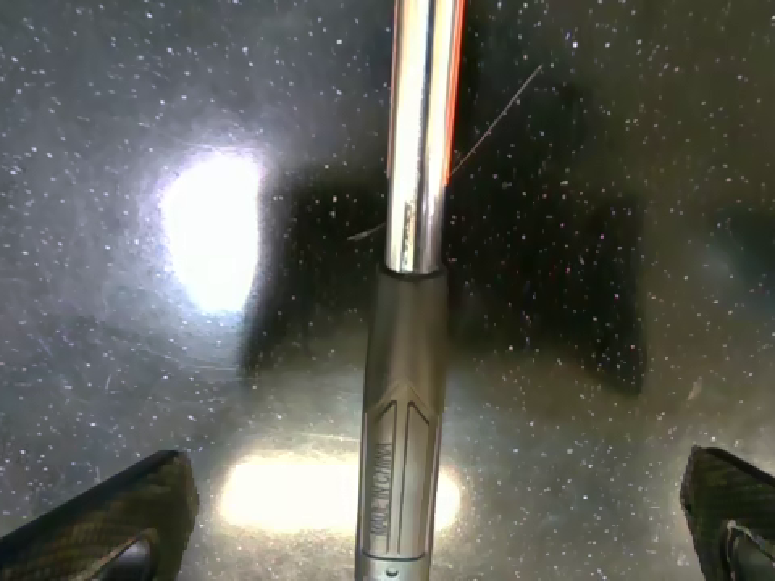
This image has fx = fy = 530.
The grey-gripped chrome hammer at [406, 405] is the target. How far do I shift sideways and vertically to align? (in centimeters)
Left by 0.7cm; up by 0.9cm
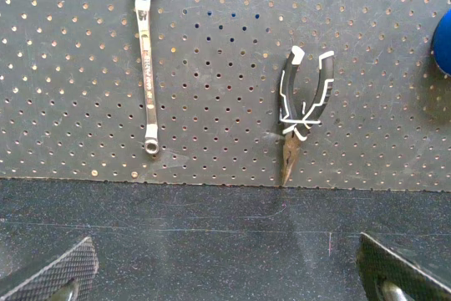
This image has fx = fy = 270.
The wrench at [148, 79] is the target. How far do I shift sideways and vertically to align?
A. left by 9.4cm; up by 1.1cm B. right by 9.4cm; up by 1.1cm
A
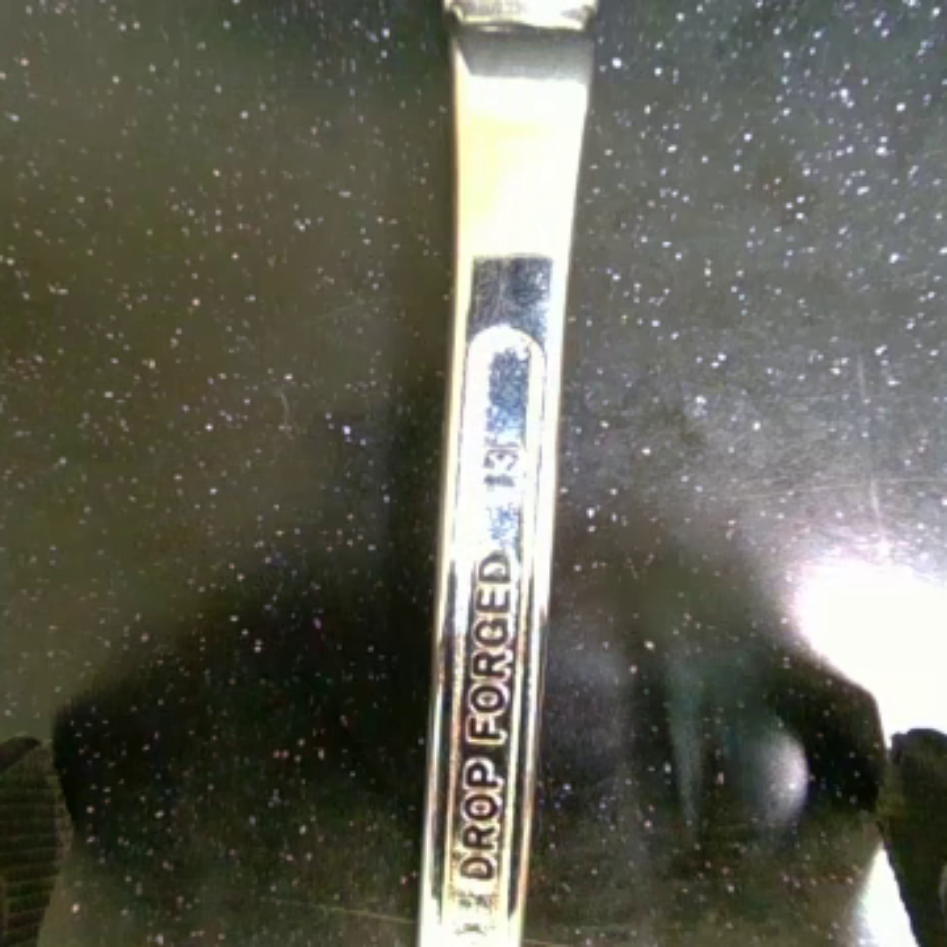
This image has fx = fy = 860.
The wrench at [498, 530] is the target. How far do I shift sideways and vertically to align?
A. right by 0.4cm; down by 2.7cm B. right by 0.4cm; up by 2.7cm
B
